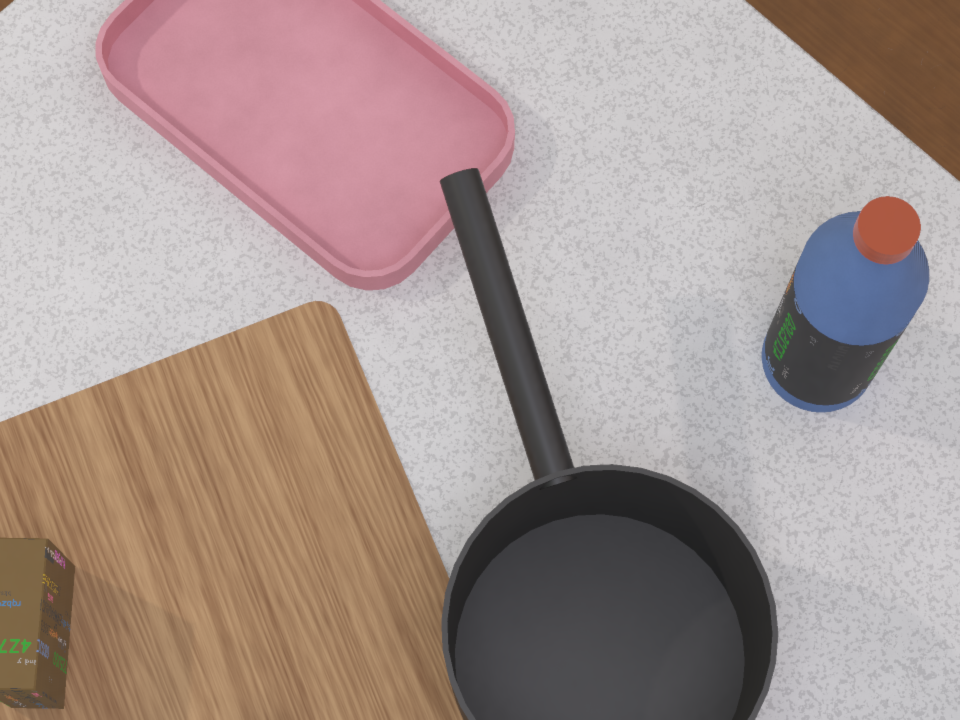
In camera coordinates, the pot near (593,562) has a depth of 43.0 inches.
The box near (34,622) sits 39.9 inches from the camera.
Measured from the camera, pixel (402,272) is 44.7 inches away.
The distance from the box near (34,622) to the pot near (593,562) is 12.0 inches.
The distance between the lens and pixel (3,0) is 78.3 inches.
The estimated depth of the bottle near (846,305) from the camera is 38.4 inches.
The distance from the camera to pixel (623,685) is 42.2 inches.
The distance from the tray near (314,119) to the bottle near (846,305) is 14.4 inches.
